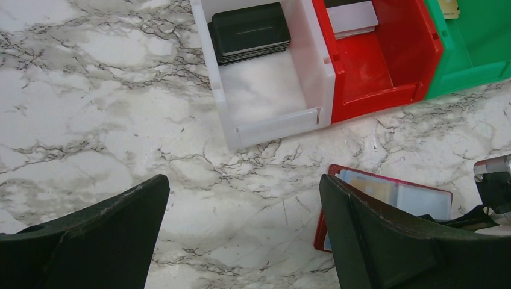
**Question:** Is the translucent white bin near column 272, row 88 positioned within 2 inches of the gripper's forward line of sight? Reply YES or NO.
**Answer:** NO

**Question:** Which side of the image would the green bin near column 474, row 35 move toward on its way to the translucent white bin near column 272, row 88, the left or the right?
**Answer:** left

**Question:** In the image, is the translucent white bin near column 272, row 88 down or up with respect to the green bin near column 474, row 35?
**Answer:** down

